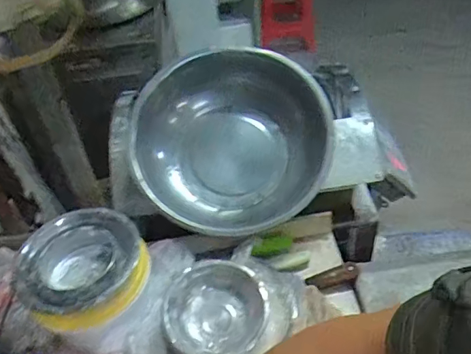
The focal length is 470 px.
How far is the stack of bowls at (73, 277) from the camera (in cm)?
69.9
